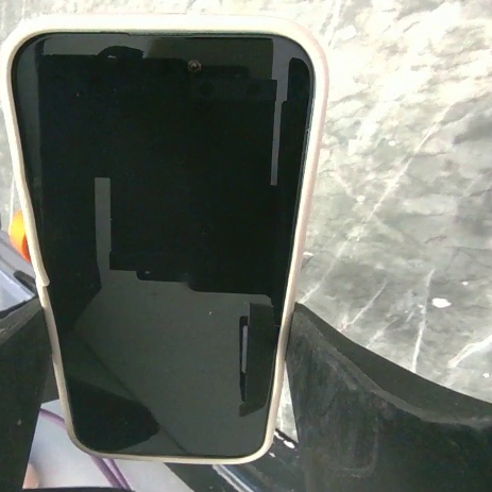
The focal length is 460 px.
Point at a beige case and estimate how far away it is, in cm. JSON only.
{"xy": [92, 23], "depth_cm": 9.9}
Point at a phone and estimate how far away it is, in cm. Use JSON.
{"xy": [164, 106], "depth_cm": 10.7}
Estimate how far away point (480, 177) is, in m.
0.20
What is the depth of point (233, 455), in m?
0.16
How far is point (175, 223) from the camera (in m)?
0.12
